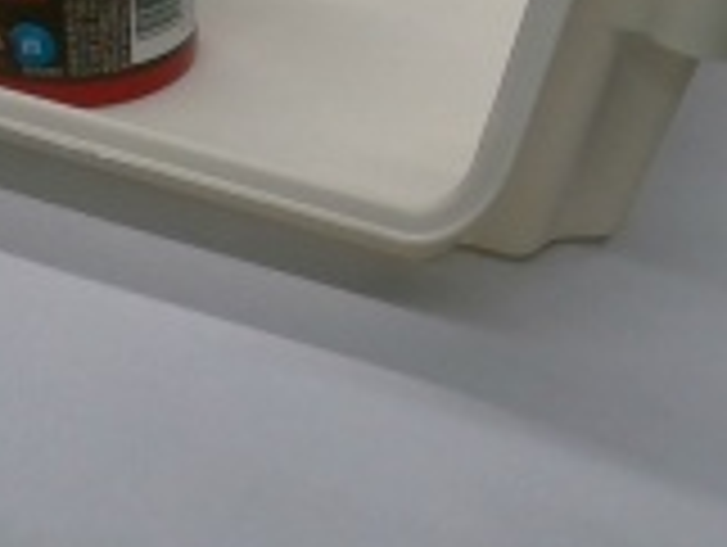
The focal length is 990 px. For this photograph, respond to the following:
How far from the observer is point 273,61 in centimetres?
26.4

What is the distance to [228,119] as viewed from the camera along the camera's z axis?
239 mm

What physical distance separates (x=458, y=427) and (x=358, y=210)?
4.2 cm

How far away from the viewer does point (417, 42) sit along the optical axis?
283mm

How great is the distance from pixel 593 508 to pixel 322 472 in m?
0.045

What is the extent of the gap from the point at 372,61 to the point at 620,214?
0.092m

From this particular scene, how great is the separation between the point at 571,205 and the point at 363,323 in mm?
52

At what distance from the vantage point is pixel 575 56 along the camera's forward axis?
17.6 cm

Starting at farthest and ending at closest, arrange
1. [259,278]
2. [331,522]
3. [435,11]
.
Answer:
[435,11], [259,278], [331,522]

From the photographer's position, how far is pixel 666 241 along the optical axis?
0.741 ft

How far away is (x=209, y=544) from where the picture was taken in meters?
0.148

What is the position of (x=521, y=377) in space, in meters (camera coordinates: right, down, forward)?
(0.029, 0.019, 0.186)

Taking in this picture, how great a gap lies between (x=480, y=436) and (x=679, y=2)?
0.079 metres

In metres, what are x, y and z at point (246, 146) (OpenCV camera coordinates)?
(-0.028, -0.030, 0.231)

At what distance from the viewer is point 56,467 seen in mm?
155

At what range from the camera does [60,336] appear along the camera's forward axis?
0.177m

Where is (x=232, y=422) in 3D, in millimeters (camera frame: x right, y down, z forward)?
(-23, 26, 167)

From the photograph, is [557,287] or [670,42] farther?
[557,287]

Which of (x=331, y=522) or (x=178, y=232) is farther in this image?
(x=178, y=232)

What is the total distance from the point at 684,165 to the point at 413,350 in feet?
0.344

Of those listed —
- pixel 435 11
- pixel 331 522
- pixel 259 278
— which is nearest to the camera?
pixel 331 522

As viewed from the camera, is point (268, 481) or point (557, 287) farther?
point (557, 287)

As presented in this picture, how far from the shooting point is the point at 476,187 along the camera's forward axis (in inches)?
6.91
